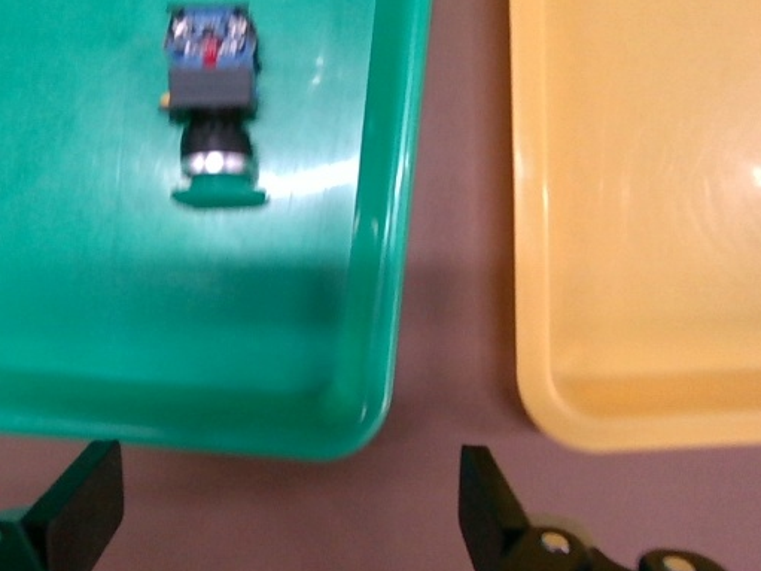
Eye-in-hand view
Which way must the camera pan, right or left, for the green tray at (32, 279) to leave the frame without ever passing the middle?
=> right
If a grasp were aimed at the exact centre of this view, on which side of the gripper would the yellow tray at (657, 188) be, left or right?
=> right
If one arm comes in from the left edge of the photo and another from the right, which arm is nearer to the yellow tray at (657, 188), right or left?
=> right
